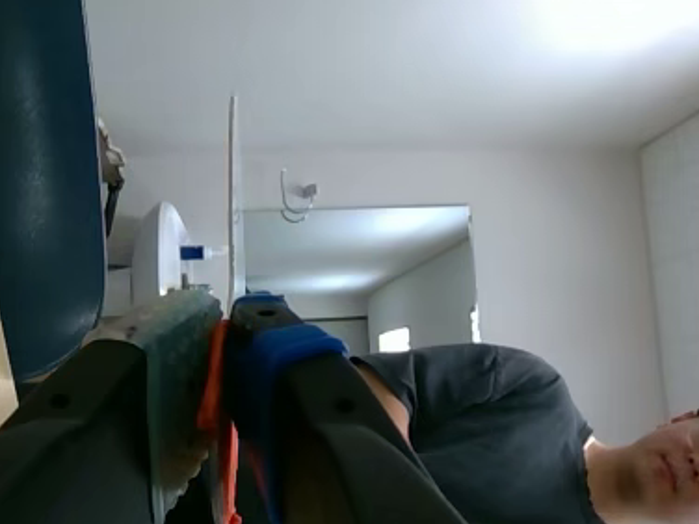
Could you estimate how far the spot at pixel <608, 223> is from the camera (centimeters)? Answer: approx. 294.2 cm
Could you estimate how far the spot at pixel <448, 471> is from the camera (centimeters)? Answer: approx. 111.1 cm
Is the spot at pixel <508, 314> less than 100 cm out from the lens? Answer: no
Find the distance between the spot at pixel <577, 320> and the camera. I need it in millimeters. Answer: approx. 2868 mm
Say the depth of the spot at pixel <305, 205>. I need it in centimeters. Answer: approx. 280.9 cm
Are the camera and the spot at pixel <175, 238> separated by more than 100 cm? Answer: yes
